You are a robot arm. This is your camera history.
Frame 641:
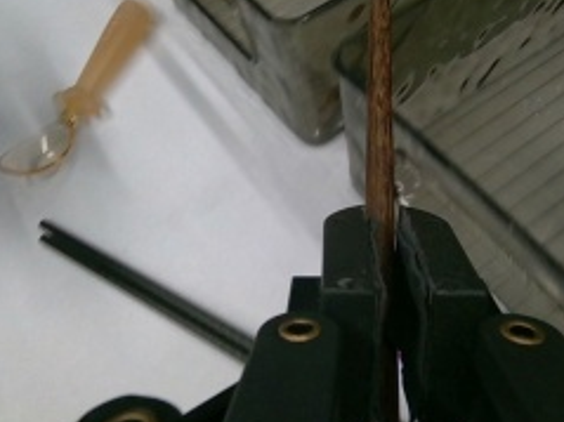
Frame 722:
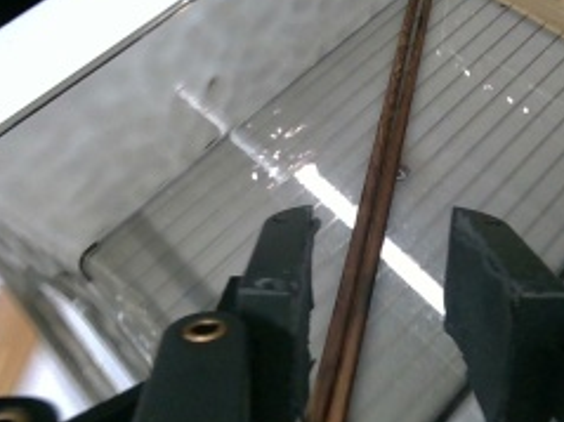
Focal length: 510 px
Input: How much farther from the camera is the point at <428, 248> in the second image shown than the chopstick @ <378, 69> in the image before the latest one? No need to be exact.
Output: 3 in.
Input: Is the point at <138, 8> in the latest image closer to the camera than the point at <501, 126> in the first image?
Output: No.
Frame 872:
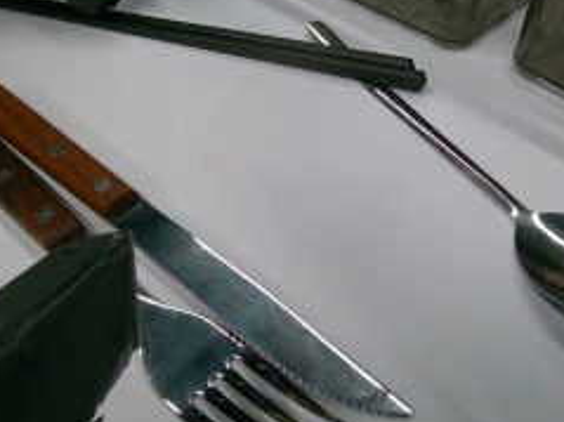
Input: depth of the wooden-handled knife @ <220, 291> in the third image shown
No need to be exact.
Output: 6 in.
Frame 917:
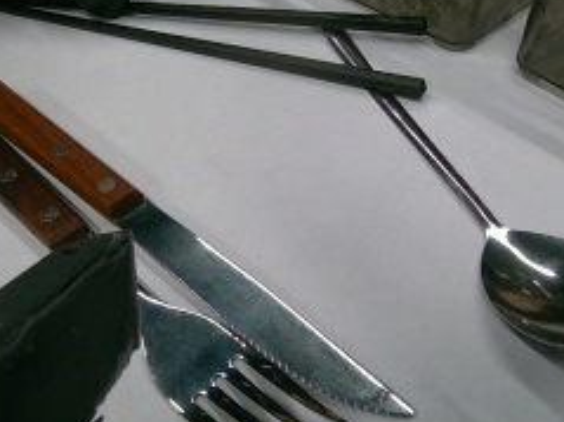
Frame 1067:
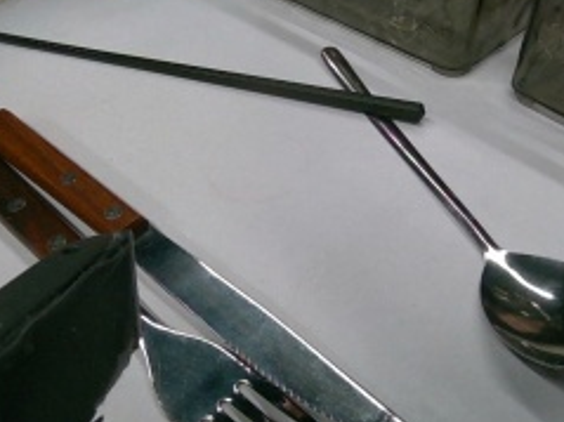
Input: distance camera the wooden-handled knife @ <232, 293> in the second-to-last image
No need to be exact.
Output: 6 in.
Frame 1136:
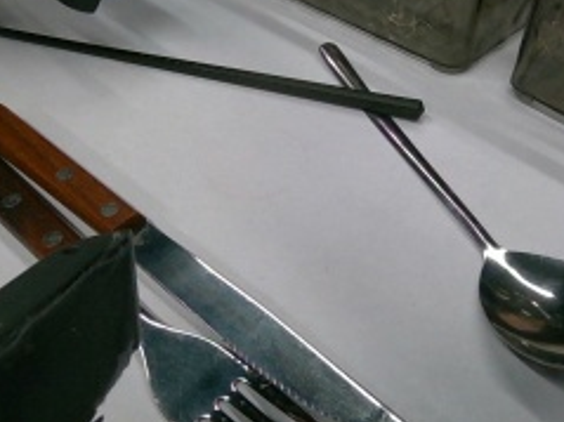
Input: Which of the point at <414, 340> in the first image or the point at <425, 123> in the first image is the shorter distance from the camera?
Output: The point at <414, 340> in the first image.
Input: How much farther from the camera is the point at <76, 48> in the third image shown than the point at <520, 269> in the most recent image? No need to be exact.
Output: 4 in.
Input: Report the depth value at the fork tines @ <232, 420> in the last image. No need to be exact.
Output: 5 in.
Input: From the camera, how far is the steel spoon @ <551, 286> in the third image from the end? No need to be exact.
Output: 5 in.
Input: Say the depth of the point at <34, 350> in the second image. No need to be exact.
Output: 9 in.
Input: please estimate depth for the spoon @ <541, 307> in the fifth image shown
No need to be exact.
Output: 5 in.
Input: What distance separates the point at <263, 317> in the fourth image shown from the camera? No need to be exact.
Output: 6 in.
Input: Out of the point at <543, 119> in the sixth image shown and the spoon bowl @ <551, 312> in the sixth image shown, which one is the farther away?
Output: The point at <543, 119> in the sixth image shown.
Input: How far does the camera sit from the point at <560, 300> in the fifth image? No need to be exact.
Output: 5 in.
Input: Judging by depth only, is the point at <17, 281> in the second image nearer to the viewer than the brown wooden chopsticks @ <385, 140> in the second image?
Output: Yes.
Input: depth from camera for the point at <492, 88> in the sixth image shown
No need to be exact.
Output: 8 in.
